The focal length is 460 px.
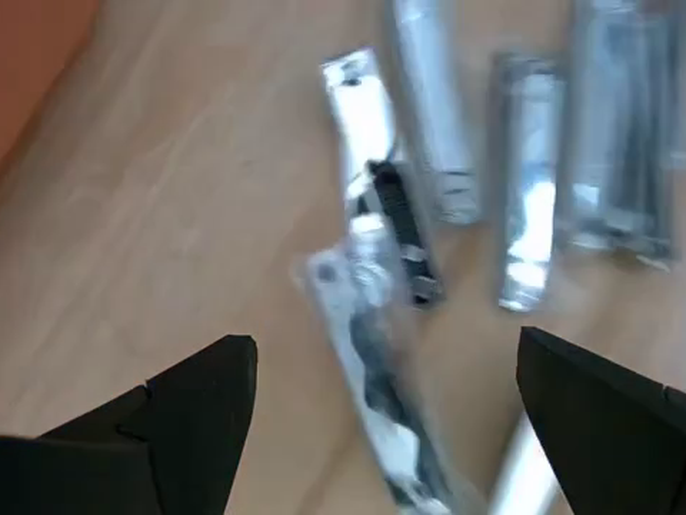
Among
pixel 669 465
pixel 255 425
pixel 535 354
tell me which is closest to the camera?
pixel 669 465

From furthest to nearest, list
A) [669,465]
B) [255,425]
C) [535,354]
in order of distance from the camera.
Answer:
[255,425], [535,354], [669,465]

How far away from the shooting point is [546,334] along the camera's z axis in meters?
0.10

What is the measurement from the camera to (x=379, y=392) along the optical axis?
0.14 meters

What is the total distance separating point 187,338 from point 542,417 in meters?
0.10

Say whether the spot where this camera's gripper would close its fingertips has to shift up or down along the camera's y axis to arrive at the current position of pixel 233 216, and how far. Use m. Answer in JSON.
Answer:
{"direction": "up", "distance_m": 0.033}

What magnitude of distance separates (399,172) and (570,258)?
6.3 cm

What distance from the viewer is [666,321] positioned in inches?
5.96

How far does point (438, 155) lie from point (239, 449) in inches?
4.12

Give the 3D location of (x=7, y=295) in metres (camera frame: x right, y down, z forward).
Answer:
(-0.105, 0.012, 0.143)

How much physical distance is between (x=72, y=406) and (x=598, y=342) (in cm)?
16.8

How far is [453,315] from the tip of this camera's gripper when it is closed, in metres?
0.05

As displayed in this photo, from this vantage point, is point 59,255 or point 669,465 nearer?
point 669,465

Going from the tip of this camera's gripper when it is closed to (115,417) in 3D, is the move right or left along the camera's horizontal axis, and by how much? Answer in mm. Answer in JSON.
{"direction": "left", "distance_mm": 42}

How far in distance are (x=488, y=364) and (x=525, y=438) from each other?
1.00 inches

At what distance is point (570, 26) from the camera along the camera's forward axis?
0.16m

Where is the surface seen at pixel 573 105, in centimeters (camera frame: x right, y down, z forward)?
(7.5, -5.0, 15.1)

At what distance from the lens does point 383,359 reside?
145 mm

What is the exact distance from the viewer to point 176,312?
14.5 cm

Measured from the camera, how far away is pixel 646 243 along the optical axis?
0.15 metres

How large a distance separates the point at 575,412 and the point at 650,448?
0.058ft

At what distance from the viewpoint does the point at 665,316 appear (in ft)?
0.50

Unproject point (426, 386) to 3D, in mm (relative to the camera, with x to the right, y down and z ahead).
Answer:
(26, 41, 146)

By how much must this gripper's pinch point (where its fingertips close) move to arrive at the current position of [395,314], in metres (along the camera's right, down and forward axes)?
(0.006, -0.002, 0.037)

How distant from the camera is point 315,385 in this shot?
0.14 metres

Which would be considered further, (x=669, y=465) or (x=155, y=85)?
(x=155, y=85)

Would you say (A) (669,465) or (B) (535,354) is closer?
(A) (669,465)
